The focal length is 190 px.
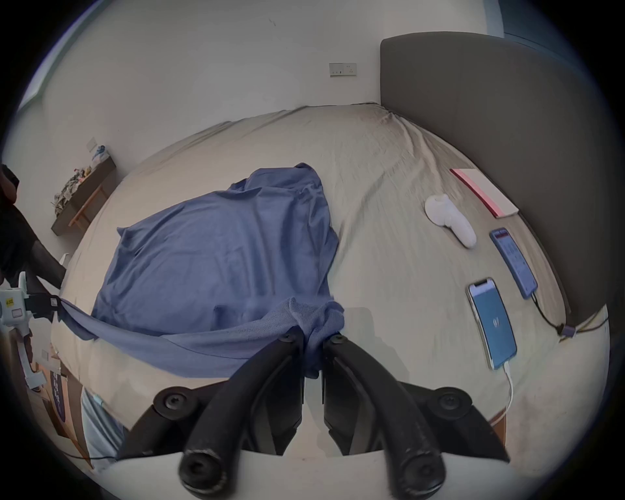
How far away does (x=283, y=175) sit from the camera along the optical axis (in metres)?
0.392

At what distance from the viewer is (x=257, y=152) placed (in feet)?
1.843

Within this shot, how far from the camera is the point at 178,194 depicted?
1.570ft

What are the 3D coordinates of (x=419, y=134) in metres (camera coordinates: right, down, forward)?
(0.431, -0.467, 0.572)

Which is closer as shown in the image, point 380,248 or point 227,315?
point 227,315

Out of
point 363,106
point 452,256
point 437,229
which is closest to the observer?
point 452,256

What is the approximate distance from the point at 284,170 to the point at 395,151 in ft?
1.194

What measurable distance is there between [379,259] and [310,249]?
0.111 metres

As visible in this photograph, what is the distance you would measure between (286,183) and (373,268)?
0.253m

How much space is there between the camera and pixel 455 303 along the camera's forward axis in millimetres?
216

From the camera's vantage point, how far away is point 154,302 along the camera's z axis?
0.261 metres

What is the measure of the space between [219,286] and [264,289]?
0.268ft

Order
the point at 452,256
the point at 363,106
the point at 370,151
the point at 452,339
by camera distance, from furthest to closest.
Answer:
the point at 363,106 > the point at 370,151 > the point at 452,256 > the point at 452,339

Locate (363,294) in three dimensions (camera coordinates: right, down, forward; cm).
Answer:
(7.1, 6.2, 24.6)

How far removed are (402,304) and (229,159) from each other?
2.174 feet

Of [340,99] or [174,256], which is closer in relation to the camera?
[174,256]

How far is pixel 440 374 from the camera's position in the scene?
0.164 meters

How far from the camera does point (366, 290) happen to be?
0.819 ft

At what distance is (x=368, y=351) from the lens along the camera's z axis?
0.200 m

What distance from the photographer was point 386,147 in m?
0.511

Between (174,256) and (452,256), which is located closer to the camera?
(452,256)

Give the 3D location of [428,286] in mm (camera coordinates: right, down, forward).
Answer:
(174, 54, 241)

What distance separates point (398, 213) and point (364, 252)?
0.403 ft
